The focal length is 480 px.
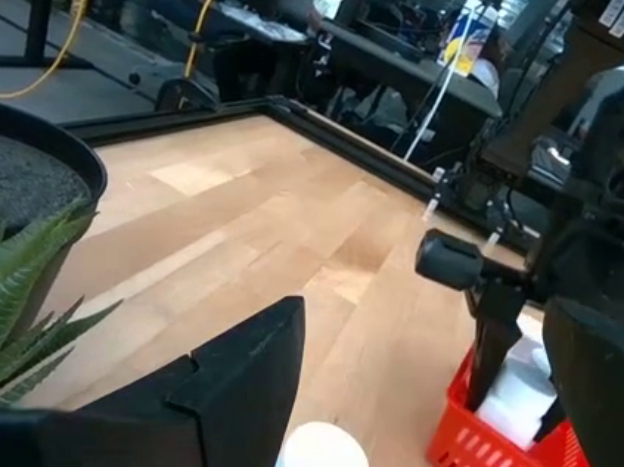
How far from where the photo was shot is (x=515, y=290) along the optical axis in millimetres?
262

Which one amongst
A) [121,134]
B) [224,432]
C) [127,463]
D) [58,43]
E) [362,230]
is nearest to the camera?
[127,463]

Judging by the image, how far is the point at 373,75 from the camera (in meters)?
1.131

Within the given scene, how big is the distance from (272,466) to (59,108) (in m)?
3.228

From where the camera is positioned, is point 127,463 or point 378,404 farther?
point 378,404

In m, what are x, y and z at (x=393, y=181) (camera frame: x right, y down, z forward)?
(0.136, -0.086, 0.786)

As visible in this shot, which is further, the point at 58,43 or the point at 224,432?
the point at 58,43

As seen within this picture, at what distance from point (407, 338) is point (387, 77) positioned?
84.5 cm

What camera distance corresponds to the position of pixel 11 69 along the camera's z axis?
10.100 ft

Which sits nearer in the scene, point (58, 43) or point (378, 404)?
point (378, 404)

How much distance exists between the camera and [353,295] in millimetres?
446

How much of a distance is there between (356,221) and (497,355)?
0.338 metres

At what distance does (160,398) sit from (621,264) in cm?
25.1

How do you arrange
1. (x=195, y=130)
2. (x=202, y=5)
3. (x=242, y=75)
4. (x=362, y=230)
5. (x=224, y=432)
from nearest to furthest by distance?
(x=224, y=432)
(x=362, y=230)
(x=195, y=130)
(x=202, y=5)
(x=242, y=75)

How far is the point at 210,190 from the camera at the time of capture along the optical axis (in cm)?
51.1

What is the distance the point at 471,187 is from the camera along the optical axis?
73.8 centimetres

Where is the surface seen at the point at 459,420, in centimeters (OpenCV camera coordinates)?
(8.7, 11.1, 27.3)

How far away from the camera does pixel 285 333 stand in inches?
3.59

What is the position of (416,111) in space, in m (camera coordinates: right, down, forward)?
(0.251, -0.293, 1.118)

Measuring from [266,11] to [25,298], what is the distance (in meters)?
2.623

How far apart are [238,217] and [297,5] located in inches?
89.07

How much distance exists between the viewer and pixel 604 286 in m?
0.236

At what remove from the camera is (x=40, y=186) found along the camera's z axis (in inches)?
9.94
